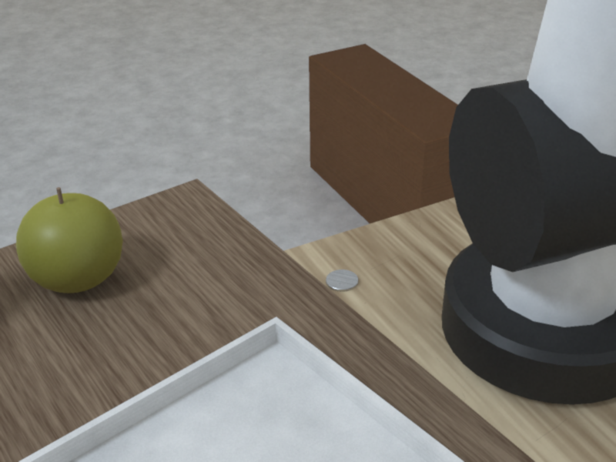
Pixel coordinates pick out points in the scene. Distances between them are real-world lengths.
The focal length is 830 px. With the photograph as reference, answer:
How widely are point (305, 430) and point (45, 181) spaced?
213.0cm

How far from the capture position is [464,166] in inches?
16.78

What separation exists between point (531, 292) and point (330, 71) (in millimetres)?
1780

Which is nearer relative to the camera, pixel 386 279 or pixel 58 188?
pixel 58 188

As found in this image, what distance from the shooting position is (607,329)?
1.405 ft

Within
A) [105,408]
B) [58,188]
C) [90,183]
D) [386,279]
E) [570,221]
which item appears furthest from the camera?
[90,183]

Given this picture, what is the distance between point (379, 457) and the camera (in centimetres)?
40.1

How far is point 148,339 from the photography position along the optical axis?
0.48 metres

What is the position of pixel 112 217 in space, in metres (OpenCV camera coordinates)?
(-0.118, -0.008, 0.504)

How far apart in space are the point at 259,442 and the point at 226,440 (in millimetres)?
16

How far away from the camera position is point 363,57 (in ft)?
7.28

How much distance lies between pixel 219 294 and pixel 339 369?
0.11 meters

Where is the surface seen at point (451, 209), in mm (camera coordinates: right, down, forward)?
(101, -16, 587)

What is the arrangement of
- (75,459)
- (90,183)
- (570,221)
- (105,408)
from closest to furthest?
(570,221) → (75,459) → (105,408) → (90,183)

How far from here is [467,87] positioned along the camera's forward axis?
2875mm

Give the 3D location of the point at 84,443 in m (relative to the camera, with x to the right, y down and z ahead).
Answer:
(-0.108, 0.103, 0.403)

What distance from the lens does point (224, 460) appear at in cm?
40.1

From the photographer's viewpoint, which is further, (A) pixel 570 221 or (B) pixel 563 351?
(B) pixel 563 351

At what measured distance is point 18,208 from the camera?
89.62 inches

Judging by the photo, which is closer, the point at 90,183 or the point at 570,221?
the point at 570,221

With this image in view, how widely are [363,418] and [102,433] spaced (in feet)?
0.42

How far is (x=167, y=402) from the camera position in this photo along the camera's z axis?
43.0cm
